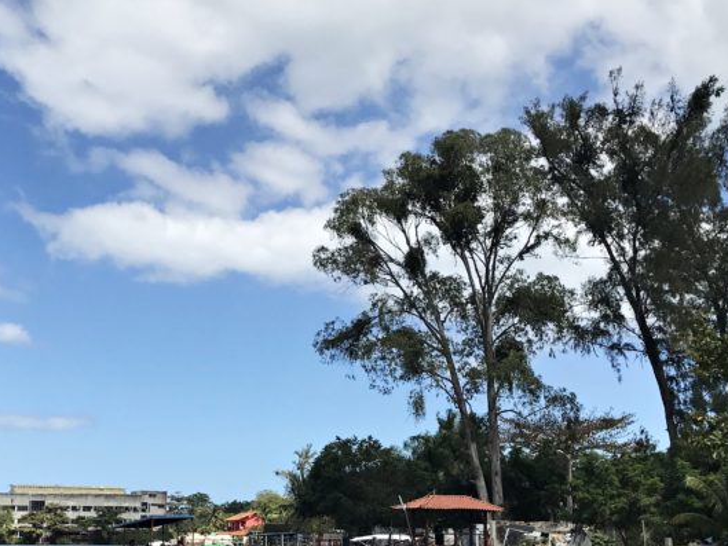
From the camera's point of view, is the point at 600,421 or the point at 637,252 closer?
the point at 637,252

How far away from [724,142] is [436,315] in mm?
15890

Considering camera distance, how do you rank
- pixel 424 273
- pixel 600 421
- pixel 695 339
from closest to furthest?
pixel 695 339 < pixel 424 273 < pixel 600 421

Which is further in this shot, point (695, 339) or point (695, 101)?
point (695, 101)

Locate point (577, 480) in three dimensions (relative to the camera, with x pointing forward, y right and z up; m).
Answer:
(46.23, 10.15, -9.95)

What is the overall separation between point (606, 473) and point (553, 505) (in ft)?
50.7

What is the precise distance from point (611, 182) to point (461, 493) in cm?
2399

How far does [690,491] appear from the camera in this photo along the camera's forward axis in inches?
1700

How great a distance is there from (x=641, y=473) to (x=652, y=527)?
254 cm

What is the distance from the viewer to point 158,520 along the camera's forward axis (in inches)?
1666

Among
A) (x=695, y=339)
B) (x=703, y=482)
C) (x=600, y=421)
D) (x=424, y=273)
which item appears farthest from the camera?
(x=600, y=421)

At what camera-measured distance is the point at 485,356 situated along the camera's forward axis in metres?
49.2

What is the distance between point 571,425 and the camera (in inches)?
2351

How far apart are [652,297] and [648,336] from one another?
1.98 m

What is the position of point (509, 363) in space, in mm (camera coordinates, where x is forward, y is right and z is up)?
(46854, 6983, -4417)

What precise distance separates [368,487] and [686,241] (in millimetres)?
40138

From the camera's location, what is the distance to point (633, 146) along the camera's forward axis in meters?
47.4

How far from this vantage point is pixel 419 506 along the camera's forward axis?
46.3 m

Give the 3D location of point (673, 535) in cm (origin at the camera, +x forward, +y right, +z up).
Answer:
(4267, 1359, -1159)

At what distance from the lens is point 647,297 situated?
156ft

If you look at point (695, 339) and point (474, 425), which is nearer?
point (695, 339)

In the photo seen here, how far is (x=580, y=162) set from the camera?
4854cm

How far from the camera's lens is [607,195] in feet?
156
